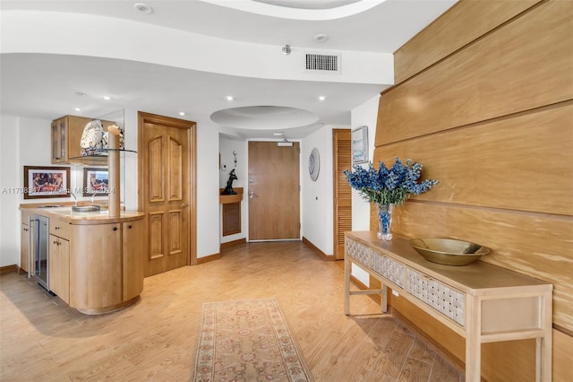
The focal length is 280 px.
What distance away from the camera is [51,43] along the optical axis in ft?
6.50

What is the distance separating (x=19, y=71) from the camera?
2303mm

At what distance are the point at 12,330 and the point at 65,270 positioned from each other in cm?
57

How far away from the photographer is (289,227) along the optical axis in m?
5.88

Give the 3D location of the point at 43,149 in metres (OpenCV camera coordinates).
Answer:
(-3.42, -0.59, 3.98)

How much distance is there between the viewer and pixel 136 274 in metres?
2.90

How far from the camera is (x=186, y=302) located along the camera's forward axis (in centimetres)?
294

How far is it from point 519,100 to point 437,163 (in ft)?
2.16

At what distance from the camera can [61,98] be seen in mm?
2990

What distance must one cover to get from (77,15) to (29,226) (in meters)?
2.83

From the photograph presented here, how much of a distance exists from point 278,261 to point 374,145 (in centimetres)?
241

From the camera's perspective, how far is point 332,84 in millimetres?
2619

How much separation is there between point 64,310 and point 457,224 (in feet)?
11.6

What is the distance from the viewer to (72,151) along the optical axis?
12.3 feet

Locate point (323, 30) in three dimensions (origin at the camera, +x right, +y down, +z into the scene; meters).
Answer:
(0.29, -1.27, 2.23)

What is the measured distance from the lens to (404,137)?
8.00 ft

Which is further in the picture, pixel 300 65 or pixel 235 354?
pixel 300 65

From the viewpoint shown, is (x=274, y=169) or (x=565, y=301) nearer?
(x=565, y=301)

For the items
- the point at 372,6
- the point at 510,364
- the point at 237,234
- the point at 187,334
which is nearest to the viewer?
the point at 510,364

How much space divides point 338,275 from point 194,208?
7.51 feet

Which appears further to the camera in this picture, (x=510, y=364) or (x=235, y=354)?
(x=235, y=354)

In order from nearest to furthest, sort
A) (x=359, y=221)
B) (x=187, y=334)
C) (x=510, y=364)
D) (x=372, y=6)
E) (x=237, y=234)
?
(x=510, y=364) < (x=372, y=6) < (x=187, y=334) < (x=359, y=221) < (x=237, y=234)

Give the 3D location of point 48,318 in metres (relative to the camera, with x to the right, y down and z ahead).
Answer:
(-2.18, 1.17, 2.60)
